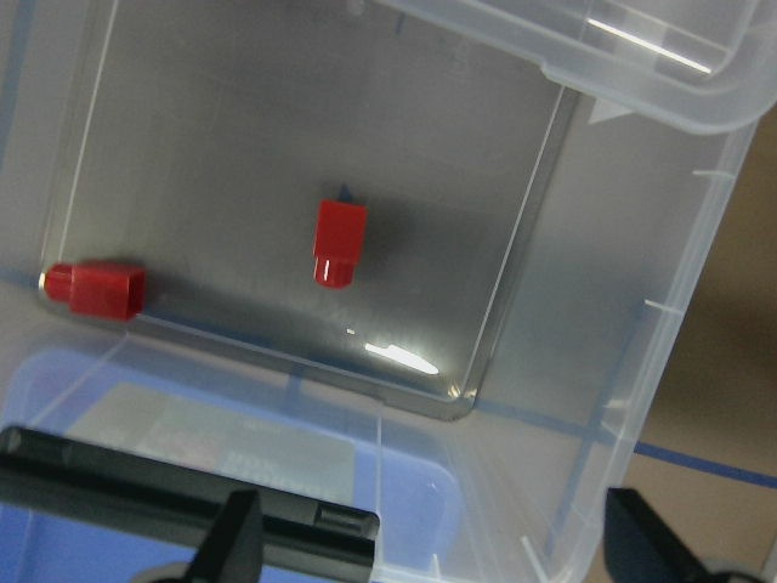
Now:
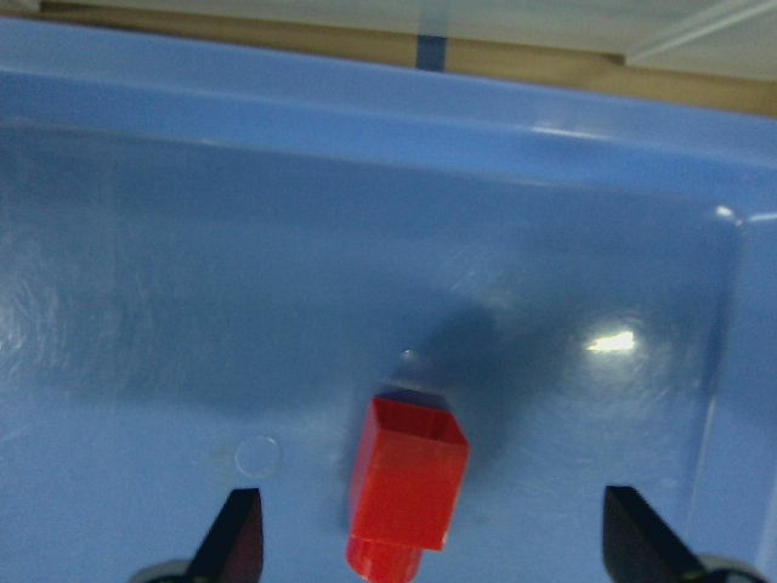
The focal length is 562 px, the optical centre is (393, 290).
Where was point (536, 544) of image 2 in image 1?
out of view
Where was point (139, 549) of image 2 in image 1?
[110, 567]
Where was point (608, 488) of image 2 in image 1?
on the gripper
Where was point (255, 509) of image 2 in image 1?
on the gripper
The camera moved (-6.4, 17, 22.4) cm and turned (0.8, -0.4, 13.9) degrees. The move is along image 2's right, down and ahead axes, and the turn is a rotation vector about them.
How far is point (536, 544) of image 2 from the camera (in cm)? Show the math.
Same point in image 1: out of view, so can't triangulate
Depth: about 22.7 cm
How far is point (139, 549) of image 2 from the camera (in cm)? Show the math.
Same point in image 1: (110, 567)
Lens distortion: small
With the camera's turn undone = (110, 567) rotated by (-0.8, 0.4, -13.9) degrees = (189, 636)
Shift in y = 636 - 549 = 87 px
Pixels from centre = 636 - 290 = 346 px
Depth = (focal length * move down - pixels from centre * move ahead) / shift = (562 * 17 - 346 * 22.4) / 87 = (9554 - 7750.4) / 87 = 1803.6 / 87 = 20.7 cm
